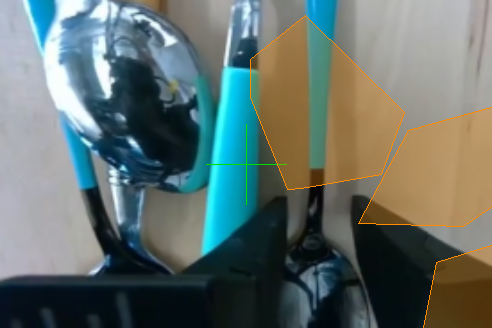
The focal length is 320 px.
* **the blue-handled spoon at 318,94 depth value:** 88 mm
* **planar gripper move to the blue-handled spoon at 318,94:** 3 mm to the left, 41 mm up
